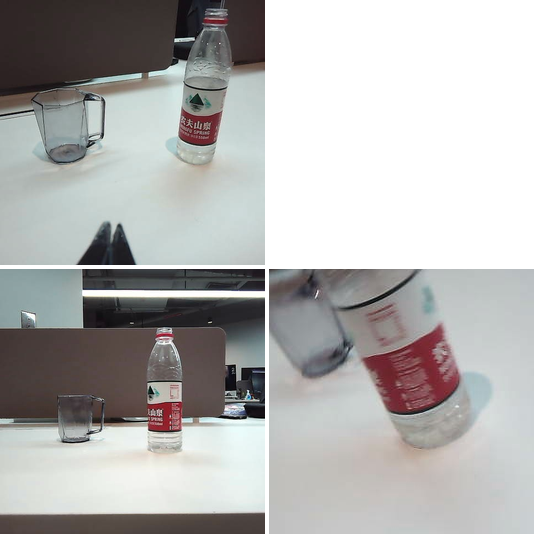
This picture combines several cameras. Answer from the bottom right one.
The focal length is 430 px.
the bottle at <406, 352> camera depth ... 0.27m
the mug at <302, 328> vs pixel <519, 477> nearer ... Pixel <519, 477>
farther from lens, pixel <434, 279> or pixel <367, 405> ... Pixel <434, 279>
